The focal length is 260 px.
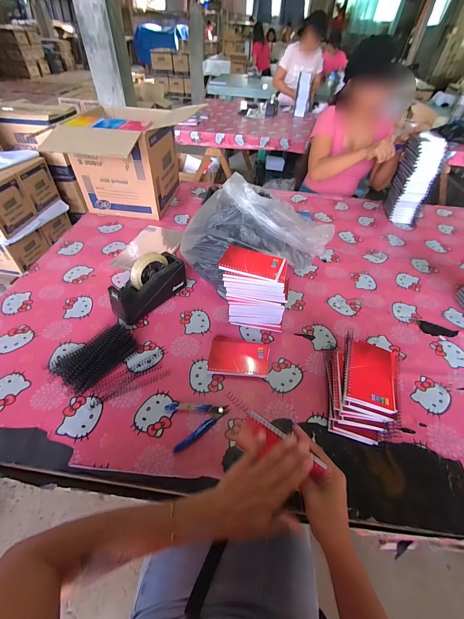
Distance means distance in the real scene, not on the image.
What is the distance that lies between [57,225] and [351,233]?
238.2 centimetres

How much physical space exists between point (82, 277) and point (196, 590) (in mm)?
789

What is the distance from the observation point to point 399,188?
107.9 centimetres

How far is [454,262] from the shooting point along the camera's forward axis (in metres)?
0.957

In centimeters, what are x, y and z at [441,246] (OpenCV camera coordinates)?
(79.9, -23.9, 101.1)

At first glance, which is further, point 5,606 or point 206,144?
point 206,144

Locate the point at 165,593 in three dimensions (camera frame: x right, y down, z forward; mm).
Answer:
(-123, 525, 491)

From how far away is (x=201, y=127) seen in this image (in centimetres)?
206.1

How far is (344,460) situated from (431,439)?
7.59 inches

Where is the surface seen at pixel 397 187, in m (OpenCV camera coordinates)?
(0.683, -0.503, 1.092)

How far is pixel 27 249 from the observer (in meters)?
1.999

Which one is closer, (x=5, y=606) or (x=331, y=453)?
(x=5, y=606)

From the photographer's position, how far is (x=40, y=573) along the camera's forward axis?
283 mm

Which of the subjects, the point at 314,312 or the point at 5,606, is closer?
the point at 5,606

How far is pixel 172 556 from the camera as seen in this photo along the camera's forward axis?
20.65 inches

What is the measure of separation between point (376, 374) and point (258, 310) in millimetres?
283

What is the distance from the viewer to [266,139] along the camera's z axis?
1.997 meters

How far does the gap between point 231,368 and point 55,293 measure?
557 mm

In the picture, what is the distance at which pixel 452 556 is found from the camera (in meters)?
1.148

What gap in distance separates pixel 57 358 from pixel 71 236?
0.545m

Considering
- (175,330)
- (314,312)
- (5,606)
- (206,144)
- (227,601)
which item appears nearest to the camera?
(5,606)

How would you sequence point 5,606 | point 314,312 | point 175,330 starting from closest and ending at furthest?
point 5,606, point 175,330, point 314,312

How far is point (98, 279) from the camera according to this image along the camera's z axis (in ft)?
2.626
